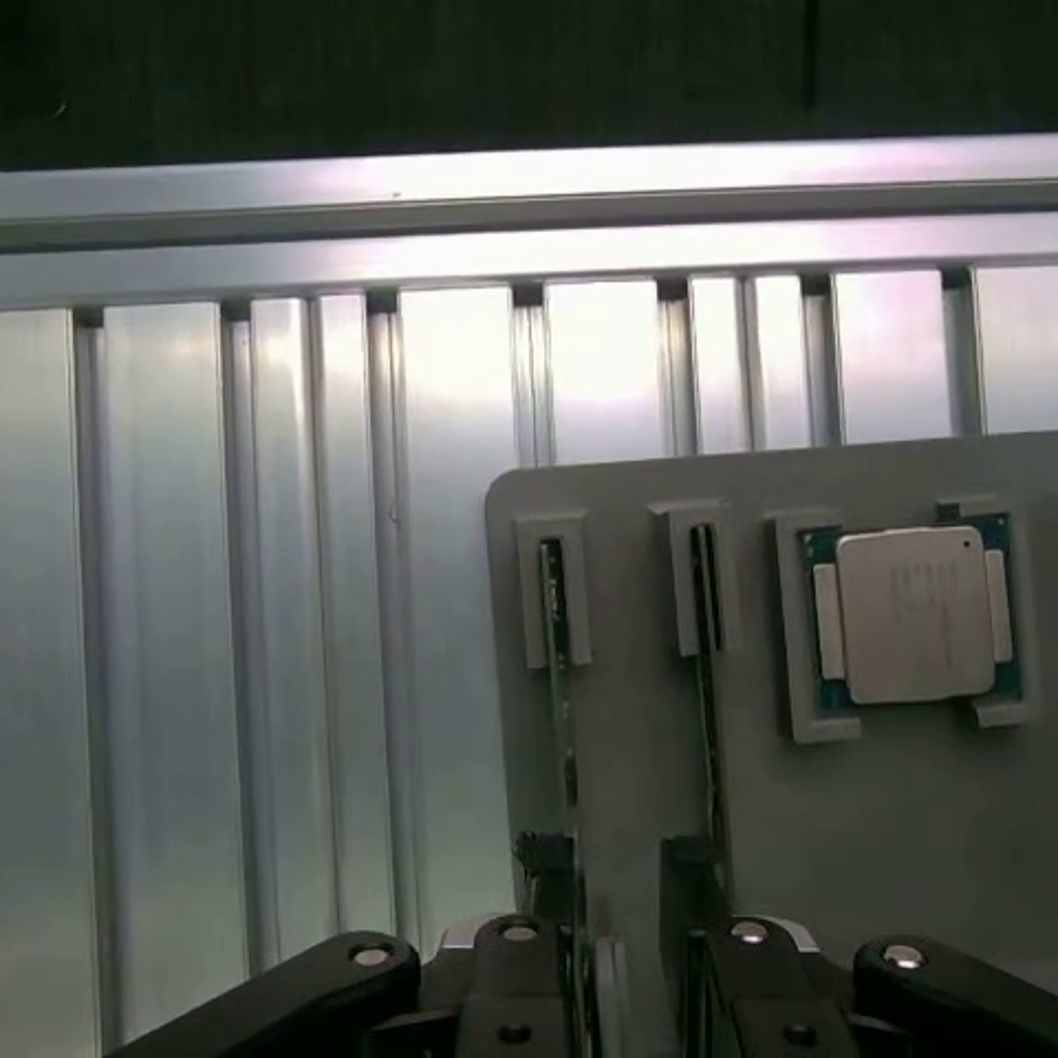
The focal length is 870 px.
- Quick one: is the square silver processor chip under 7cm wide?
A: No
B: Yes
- B
